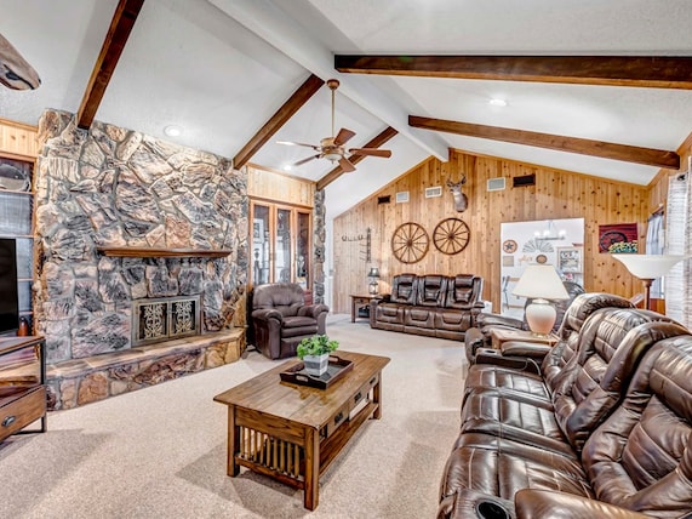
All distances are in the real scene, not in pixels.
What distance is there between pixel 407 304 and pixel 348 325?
131 cm

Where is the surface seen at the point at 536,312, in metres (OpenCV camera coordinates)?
(1.78, 0.49, 3.32)

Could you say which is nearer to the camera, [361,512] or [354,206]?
[361,512]

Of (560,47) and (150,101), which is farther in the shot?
(150,101)

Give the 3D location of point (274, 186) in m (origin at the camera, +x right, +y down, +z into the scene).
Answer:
(-1.26, -1.29, 6.13)

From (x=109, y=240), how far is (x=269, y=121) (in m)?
2.44

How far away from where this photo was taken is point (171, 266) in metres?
4.54

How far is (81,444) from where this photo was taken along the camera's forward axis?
259 cm

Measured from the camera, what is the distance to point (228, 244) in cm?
523

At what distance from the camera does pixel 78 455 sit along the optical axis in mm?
2445

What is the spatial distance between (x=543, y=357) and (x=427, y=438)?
1214 millimetres

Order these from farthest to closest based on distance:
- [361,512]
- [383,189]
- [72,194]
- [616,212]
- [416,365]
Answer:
[383,189]
[616,212]
[416,365]
[72,194]
[361,512]

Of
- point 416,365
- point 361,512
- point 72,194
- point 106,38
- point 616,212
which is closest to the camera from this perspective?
point 361,512

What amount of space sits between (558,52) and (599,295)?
1.89 metres

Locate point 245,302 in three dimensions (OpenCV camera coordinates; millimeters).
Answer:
(-1603, 684, 5539)

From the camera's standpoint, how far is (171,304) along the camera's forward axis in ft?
14.8

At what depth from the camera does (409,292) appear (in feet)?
23.1

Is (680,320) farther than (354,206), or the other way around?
(354,206)

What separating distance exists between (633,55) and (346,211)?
21.0 feet

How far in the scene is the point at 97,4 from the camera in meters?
2.65

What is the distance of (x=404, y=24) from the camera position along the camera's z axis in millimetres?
2738

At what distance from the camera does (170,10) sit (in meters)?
2.83

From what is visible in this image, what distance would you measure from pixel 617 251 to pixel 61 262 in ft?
25.3
